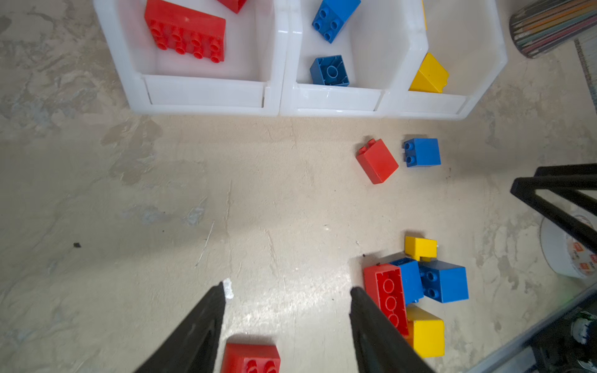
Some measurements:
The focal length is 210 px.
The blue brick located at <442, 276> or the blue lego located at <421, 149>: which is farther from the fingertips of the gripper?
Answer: The blue lego
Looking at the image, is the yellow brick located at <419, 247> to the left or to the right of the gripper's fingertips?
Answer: Right
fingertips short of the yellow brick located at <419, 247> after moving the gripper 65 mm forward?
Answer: Yes
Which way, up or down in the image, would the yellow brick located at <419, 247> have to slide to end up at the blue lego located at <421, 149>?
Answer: Up
